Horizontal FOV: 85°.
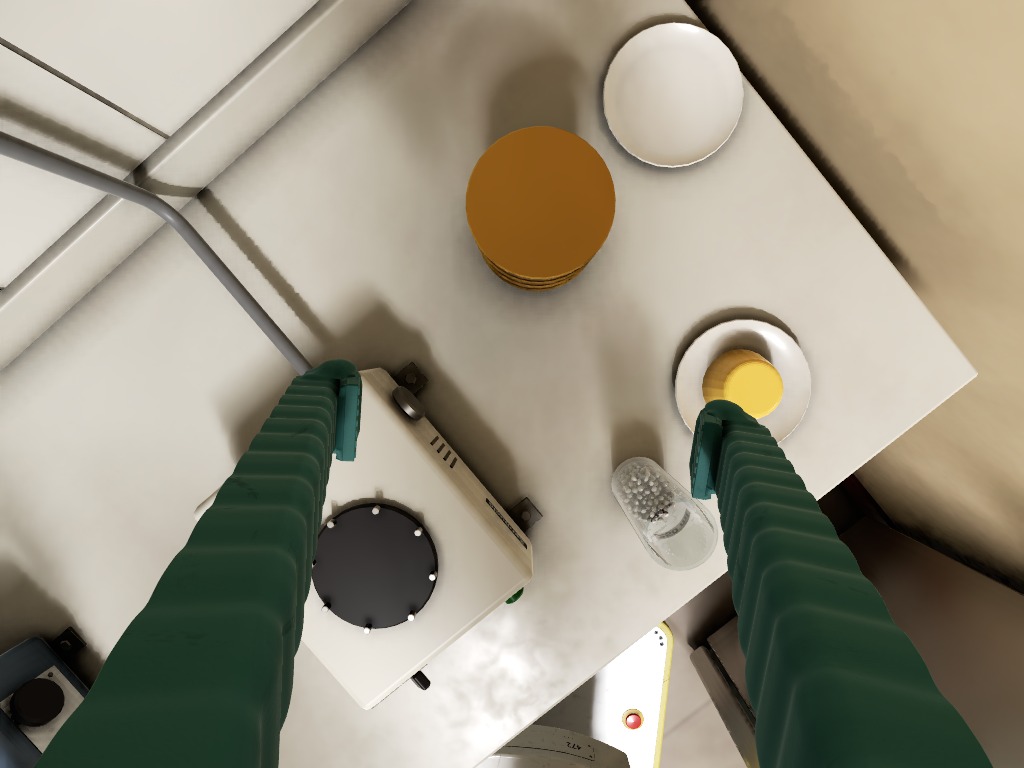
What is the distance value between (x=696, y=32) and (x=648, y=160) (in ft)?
0.41

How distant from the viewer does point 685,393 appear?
1.807 ft

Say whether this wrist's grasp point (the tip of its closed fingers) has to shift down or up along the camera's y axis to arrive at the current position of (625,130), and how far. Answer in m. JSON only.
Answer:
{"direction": "up", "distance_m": 0.264}

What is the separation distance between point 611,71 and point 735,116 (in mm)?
124

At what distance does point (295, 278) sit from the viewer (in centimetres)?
55.8

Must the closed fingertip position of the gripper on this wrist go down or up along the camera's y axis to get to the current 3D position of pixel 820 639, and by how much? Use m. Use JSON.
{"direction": "down", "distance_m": 0.023}

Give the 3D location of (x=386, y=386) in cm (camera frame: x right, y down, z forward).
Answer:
(-11.5, 0.2, 51.0)

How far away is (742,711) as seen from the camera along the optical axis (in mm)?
1180

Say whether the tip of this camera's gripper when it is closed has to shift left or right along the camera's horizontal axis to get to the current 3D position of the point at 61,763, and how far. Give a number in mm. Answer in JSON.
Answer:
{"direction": "left", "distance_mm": 55}

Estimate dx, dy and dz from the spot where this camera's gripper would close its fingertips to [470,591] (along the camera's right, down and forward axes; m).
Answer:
(-0.044, 0.160, 0.183)

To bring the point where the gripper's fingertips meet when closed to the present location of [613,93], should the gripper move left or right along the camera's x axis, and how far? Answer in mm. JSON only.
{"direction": "right", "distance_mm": 89}

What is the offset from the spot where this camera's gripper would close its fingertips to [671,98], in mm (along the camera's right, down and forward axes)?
(145, -294, 231)

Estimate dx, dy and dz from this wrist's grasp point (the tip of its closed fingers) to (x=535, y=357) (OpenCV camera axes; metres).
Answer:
(0.016, -0.047, 0.257)

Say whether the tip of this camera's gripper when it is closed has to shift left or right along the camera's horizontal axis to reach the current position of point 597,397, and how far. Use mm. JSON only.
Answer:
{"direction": "right", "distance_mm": 78}

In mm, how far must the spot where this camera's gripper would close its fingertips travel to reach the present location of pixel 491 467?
275

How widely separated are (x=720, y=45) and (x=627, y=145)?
0.12m

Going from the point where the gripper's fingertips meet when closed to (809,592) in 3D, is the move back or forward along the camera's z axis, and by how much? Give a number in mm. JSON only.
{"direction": "back", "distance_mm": 189}

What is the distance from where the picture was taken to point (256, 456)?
0.514 feet

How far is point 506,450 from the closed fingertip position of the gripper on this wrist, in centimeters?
26.9

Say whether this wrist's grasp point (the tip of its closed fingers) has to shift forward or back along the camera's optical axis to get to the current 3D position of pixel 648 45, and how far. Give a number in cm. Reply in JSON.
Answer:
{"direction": "forward", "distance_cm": 22.6}
